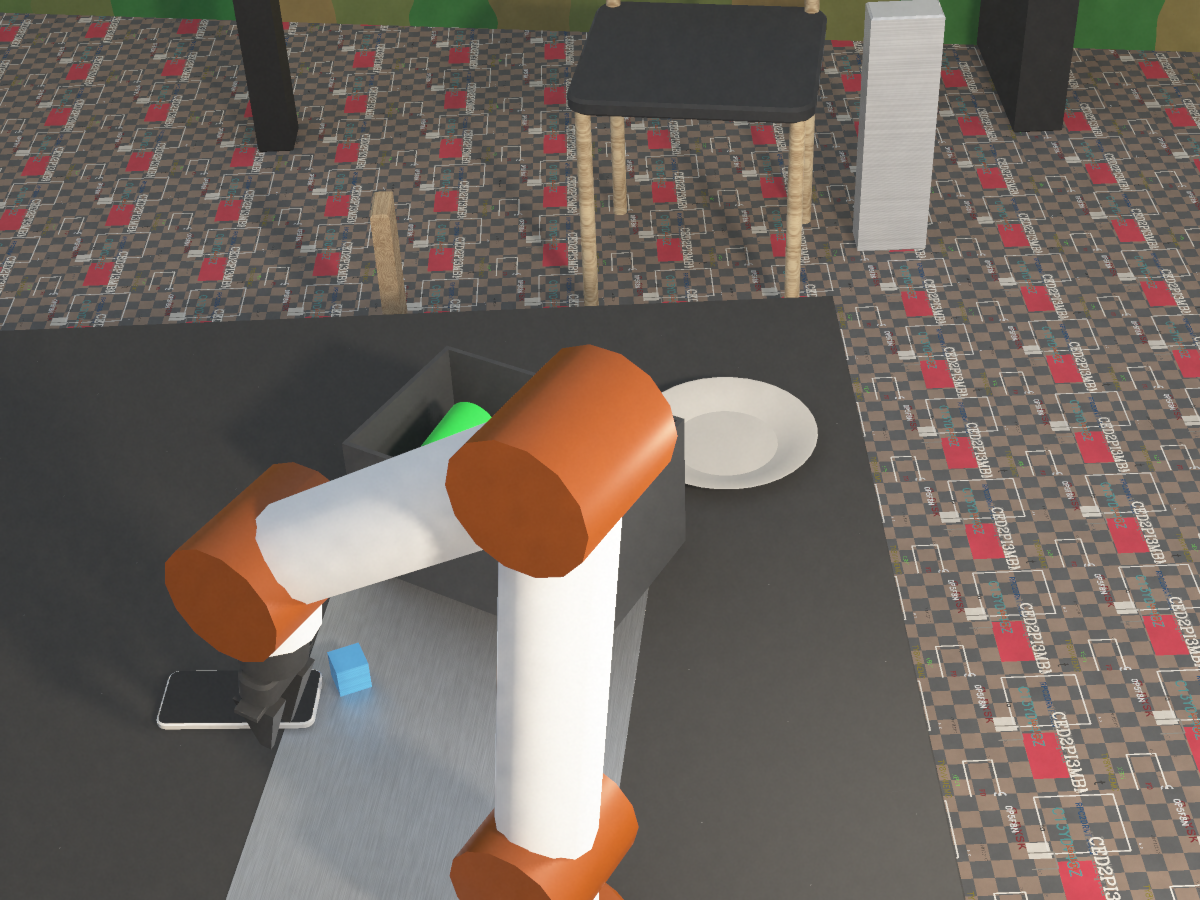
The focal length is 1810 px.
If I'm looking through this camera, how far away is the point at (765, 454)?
2.13 m
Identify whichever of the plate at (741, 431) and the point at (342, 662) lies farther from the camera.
the plate at (741, 431)
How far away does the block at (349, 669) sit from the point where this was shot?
1.83 m
